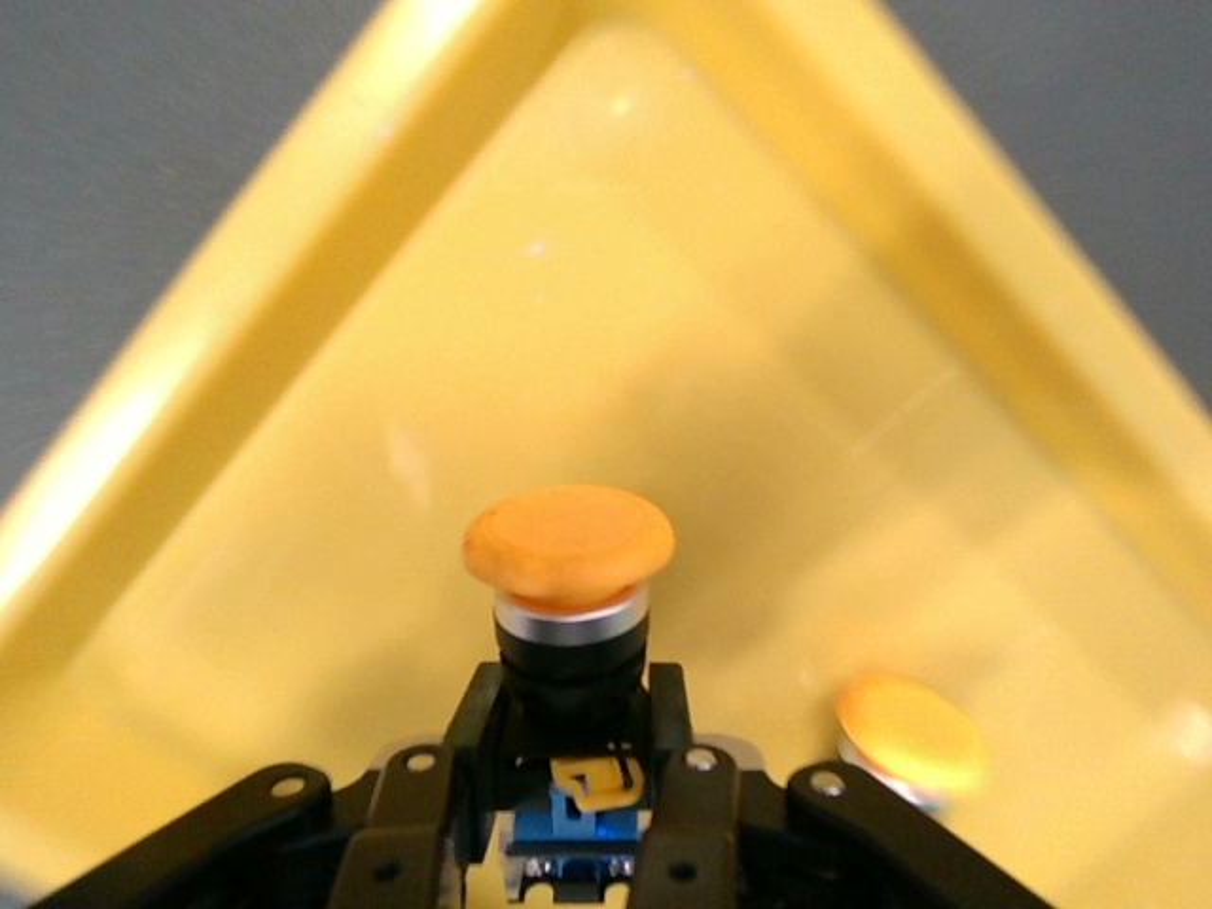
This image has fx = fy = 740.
Input: If a grayscale depth render shows close things white and distant things black, which would be blacker, the orange-capped button at (x=561, y=548) or the yellow button at (x=902, y=728)?
Output: The yellow button
Input: If the image were flipped top-to-bottom, would the orange-capped button at (x=561, y=548) lie to the left or right of the yellow button at (x=902, y=728)?
Output: Left
Input: Should the photographer's focus distance for the orange-capped button at (x=561, y=548) be set nearer or farther compared with that for the yellow button at (x=902, y=728)?
Output: Nearer
